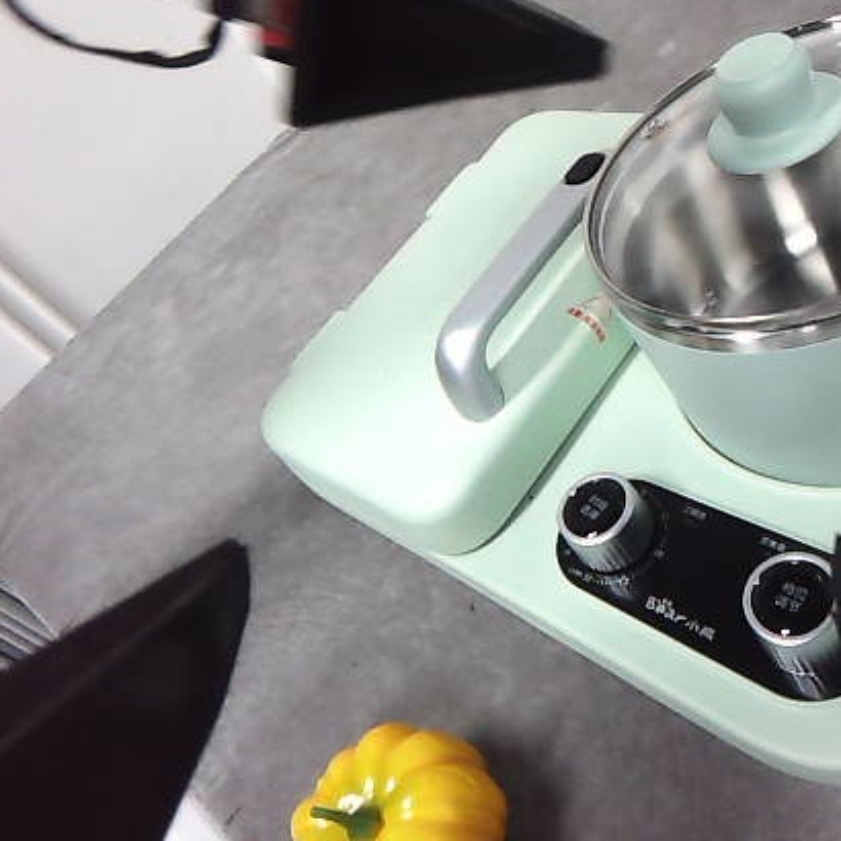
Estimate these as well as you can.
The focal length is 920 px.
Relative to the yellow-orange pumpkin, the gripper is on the right.
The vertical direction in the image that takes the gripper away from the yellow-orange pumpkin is up.
